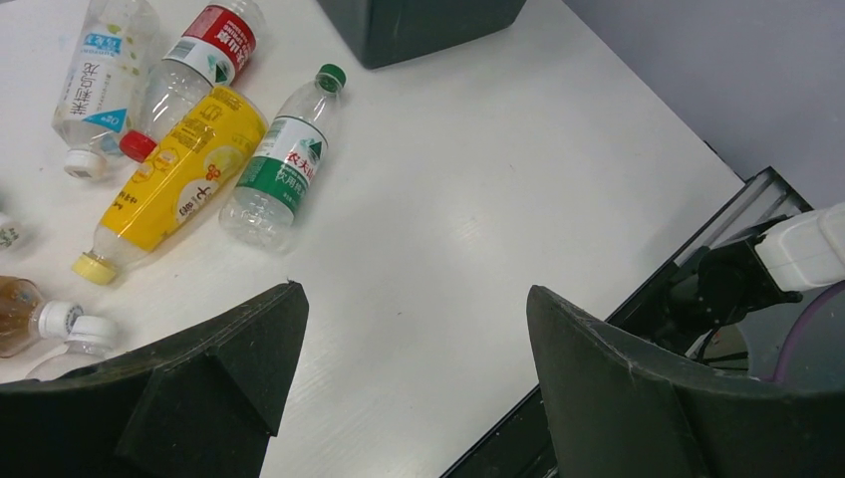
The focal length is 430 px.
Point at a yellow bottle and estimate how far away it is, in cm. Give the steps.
Location: (200, 154)
Edge pixels: (80, 275), (251, 104)
Size in the image = sqrt((251 - 80)^2 + (275 - 104)^2) = 242 px
Actual size ≈ 21.4 cm
Distance from the camera = focal length * actual size / size in the image = 430 * 21.4 / 242 = 38.0 cm
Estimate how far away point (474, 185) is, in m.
0.527
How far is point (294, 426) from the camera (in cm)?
38.8
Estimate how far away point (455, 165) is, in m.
0.532
